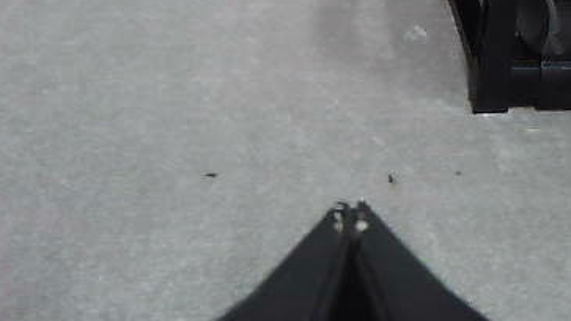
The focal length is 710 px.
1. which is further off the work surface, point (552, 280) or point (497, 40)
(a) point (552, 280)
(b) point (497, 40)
b
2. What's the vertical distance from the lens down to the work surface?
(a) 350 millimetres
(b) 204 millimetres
b
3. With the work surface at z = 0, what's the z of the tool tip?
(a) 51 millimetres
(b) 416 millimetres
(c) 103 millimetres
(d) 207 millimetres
c
